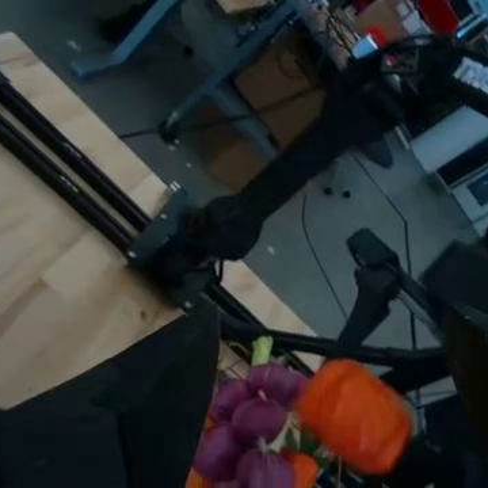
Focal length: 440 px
**Question:** Let's figure out how wide the produce at 353,411 is.
**Answer:** Probably around 8.2 cm.

**Question:** The produce at 353,411 is how far from the camera?
**Answer:** 31.1 cm from the camera.

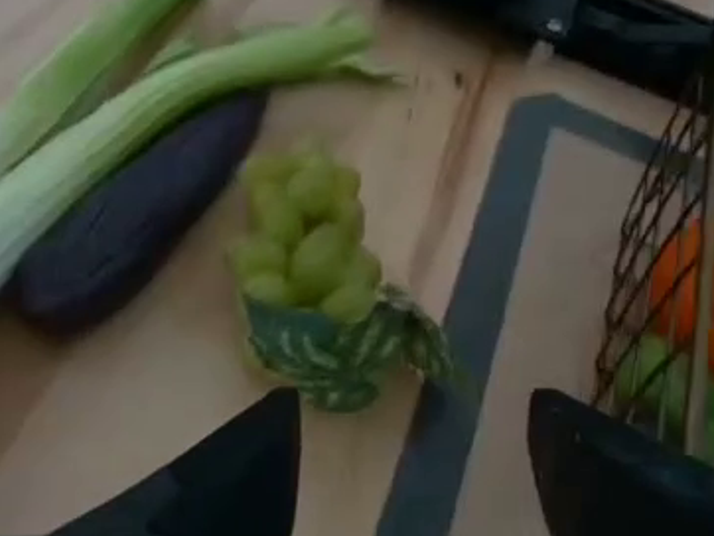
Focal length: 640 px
**Question:** Let's figure out how wide the dark purple eggplant at 91,263 is.
**Answer:** Probably around 3.6 cm.

**Question:** The dark purple eggplant at 91,263 is how far from the camera?
**Answer:** 23.2 cm from the camera.

